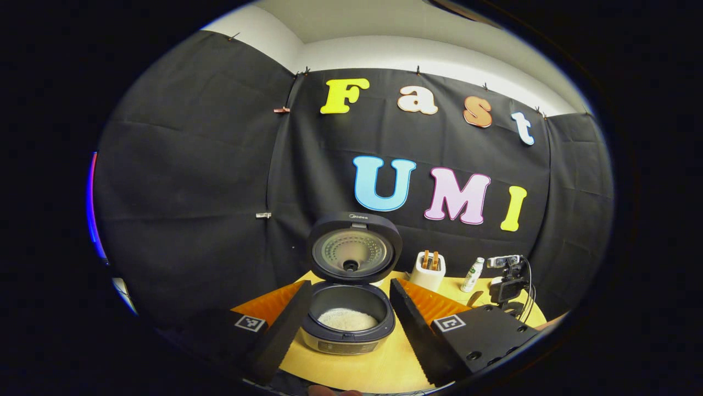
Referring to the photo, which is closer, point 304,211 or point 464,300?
point 464,300

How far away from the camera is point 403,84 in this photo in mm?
845

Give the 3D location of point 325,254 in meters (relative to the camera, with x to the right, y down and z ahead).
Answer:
(-0.067, 0.164, 0.444)

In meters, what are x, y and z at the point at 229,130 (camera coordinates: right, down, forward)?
(-0.598, -0.390, 0.646)

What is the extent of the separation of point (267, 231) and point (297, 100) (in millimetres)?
1017

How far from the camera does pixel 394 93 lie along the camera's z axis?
864 millimetres

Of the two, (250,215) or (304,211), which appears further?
(304,211)

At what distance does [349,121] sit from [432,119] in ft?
1.599

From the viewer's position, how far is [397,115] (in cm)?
87.7

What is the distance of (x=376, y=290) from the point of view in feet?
1.526

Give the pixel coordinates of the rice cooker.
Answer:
(347,330)

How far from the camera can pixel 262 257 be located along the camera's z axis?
3.181ft

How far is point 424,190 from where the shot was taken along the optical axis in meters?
0.879

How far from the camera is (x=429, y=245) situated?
2.873ft

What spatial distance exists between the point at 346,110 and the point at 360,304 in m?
1.097

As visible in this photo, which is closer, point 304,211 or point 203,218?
point 203,218

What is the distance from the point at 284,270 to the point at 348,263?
31.97 inches

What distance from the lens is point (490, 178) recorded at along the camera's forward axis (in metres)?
0.743
